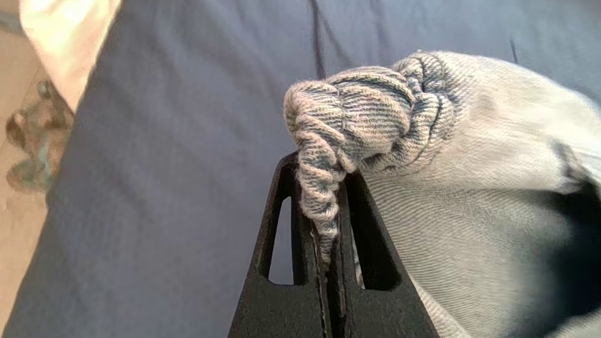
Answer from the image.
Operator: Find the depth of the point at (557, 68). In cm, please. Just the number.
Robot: 48.1
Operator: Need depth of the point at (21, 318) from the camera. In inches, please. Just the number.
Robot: 8.8
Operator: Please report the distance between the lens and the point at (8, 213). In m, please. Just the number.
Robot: 0.815
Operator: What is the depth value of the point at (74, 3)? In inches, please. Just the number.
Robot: 24.6
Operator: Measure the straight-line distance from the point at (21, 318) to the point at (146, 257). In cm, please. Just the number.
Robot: 7.9
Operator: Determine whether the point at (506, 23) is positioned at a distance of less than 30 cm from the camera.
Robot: No.
